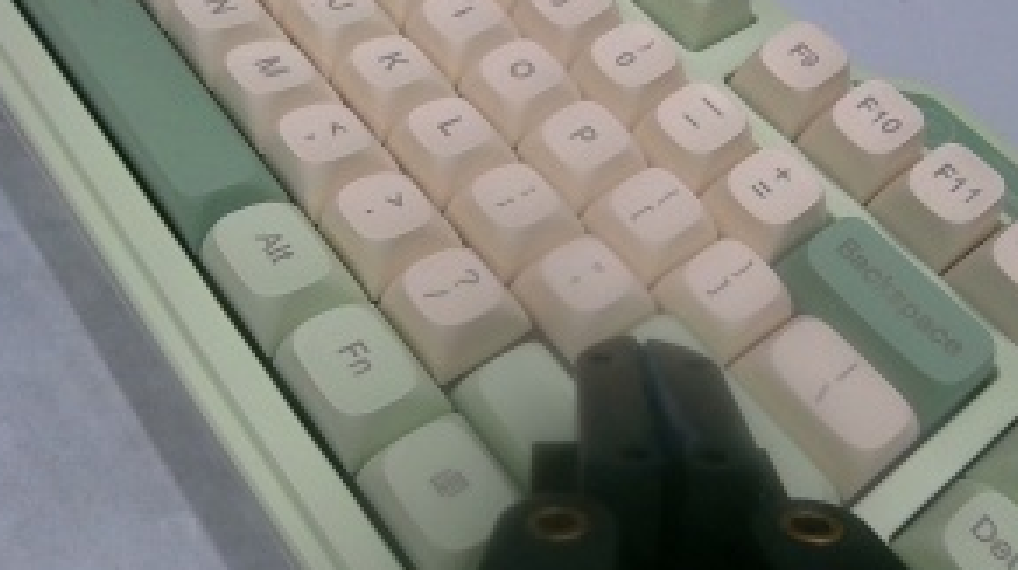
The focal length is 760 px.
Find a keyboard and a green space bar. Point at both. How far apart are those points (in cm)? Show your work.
Keyboard: at (425, 173), depth ≈ 13.0 cm
Green space bar: at (183, 148), depth ≈ 12.4 cm
Gap across the image ≈ 3.8 cm
Depth gap = 13.0 - 12.4 = 0.6 cm
Distance = sqrt(gap across the image^2 + depth gap^2) = sqrt(3.8^2 + 0.6^2) = 3.8 cm
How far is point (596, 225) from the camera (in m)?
0.130
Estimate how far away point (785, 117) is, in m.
0.145
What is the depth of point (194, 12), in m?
0.137
